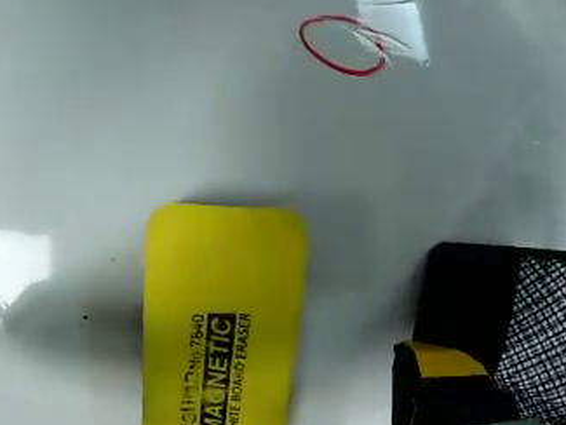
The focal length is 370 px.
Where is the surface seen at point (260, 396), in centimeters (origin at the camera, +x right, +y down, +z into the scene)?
(-0.4, 6.2, 11.4)

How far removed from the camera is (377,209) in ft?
0.499

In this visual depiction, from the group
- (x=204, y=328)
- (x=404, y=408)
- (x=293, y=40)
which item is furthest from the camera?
(x=293, y=40)

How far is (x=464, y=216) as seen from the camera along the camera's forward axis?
0.555ft

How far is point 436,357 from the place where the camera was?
0.095 metres

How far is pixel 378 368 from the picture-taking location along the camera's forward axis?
0.155m

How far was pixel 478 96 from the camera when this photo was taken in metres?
0.175

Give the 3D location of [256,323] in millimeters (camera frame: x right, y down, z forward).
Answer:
(-7, 35, 114)

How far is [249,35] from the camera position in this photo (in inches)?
5.33

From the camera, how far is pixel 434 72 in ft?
0.540

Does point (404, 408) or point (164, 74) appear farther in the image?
point (164, 74)

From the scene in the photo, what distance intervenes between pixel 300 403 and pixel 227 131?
116mm

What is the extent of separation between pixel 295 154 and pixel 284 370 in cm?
7.9

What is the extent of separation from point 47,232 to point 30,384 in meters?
0.065

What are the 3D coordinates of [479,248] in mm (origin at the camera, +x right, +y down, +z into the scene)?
(100, 18, 164)

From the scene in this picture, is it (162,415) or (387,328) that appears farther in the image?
(387,328)

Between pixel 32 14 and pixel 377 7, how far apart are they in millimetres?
157

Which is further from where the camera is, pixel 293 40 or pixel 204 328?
pixel 293 40

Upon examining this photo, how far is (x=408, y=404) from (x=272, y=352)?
48 millimetres

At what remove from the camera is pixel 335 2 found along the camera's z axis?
14.8cm

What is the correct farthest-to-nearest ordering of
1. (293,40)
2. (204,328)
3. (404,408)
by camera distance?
(293,40), (204,328), (404,408)

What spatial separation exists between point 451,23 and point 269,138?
0.436ft

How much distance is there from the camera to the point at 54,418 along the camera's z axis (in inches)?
4.41
